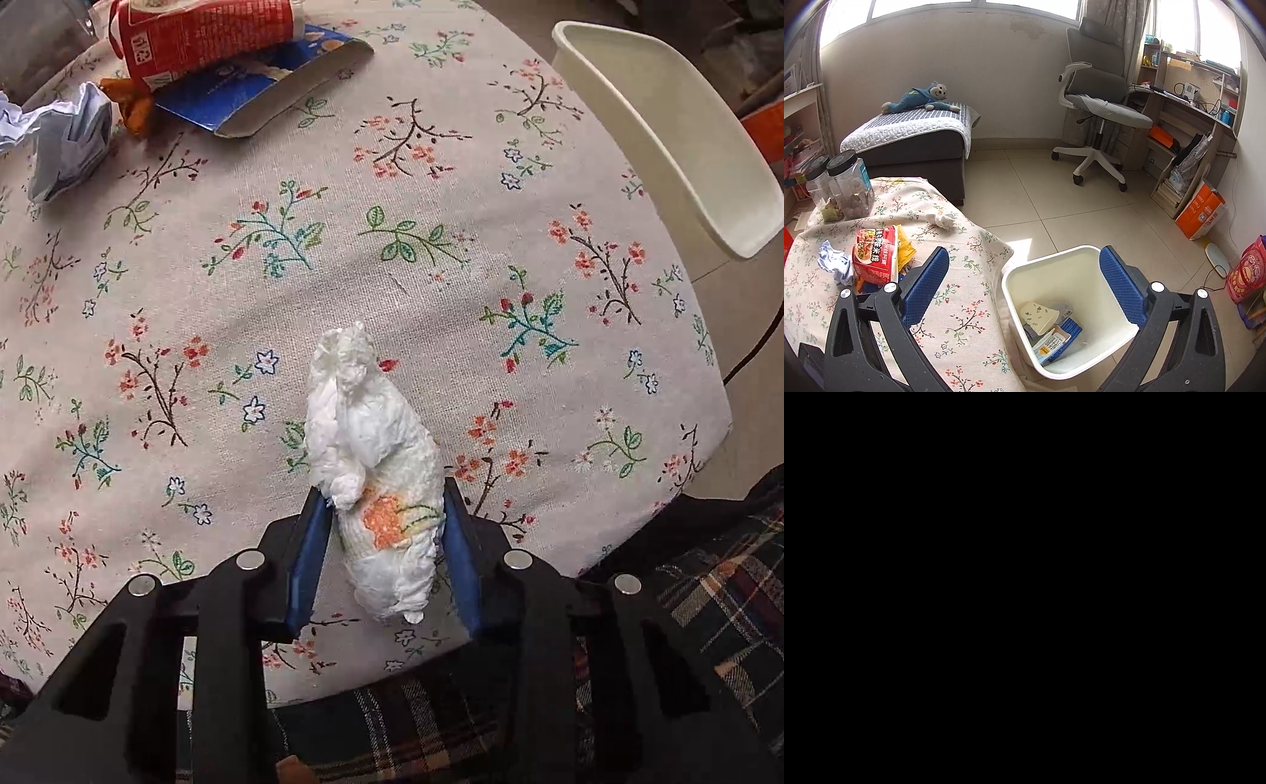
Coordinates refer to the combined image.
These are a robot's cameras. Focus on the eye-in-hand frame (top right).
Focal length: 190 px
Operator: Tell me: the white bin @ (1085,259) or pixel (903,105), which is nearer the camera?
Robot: white bin @ (1085,259)
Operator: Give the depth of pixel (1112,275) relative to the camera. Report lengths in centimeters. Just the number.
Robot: 8.9
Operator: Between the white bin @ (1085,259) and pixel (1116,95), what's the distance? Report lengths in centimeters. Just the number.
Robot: 122.2
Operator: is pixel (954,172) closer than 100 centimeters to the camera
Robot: yes
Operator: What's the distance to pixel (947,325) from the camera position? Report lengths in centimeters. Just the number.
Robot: 21.4
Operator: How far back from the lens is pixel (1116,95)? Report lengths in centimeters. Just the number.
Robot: 107.2
